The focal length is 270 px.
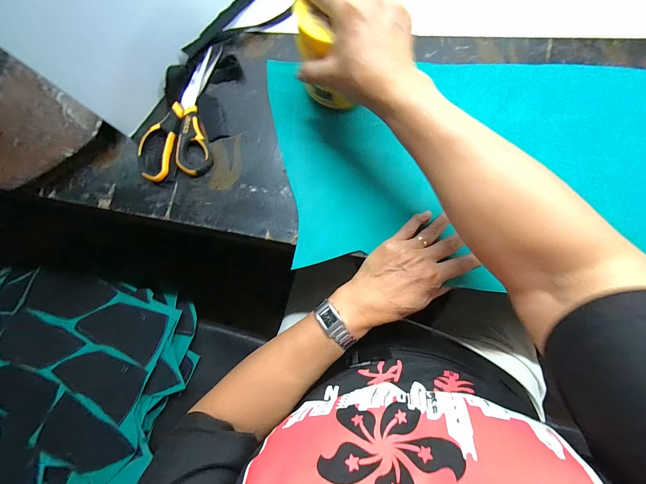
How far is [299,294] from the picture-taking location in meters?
0.534

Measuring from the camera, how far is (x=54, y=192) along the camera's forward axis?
361 millimetres

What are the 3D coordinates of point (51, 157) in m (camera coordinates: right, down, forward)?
(-0.351, -0.110, 0.353)

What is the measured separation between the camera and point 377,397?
221mm

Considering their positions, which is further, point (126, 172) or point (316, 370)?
point (126, 172)

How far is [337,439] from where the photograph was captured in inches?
7.55

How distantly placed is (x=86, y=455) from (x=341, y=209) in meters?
0.639

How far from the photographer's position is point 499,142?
0.221 m

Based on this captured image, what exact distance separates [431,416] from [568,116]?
416 mm

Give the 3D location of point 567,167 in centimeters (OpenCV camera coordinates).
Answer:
(33.1, -10.1, 37.0)

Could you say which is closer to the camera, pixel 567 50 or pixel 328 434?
pixel 328 434

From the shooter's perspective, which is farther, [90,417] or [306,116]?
[90,417]

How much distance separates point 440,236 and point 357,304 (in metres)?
0.122

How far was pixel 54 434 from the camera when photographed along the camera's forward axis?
50.5cm

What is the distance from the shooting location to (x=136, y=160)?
0.356 m

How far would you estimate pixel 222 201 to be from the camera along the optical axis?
1.140ft

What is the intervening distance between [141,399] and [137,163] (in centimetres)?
42.2

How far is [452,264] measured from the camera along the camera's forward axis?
0.981 ft

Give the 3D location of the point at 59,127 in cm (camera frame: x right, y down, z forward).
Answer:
(-33.2, -14.5, 34.5)

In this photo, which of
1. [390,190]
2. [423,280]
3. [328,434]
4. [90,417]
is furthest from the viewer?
[90,417]

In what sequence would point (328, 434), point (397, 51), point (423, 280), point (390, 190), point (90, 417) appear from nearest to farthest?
point (328, 434), point (397, 51), point (423, 280), point (390, 190), point (90, 417)

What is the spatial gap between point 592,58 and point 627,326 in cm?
39.7

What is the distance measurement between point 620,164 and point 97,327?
34.61 inches
